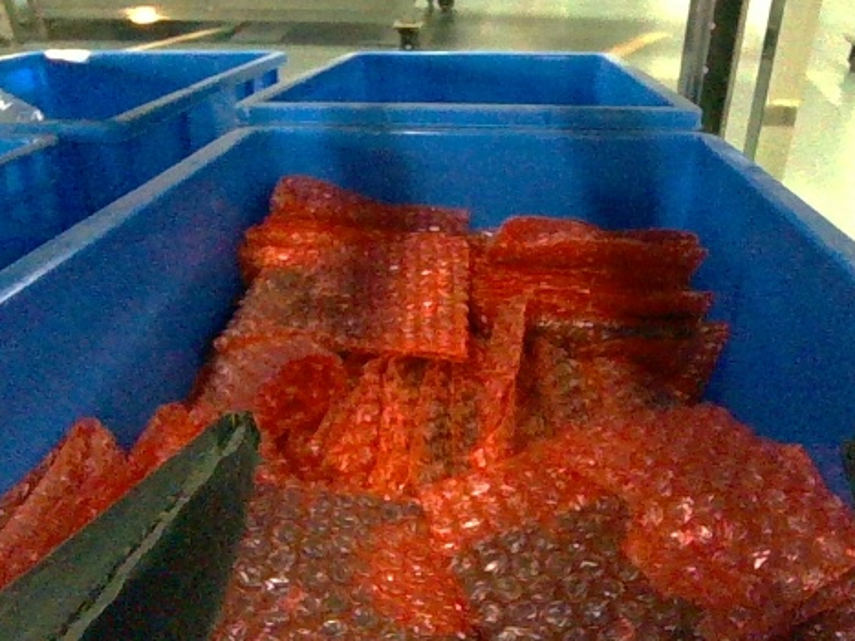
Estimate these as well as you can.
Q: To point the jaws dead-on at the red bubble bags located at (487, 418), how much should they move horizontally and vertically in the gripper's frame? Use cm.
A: left by 0.9 cm, then down by 16.0 cm
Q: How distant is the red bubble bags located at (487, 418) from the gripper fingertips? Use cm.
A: ~24.3 cm
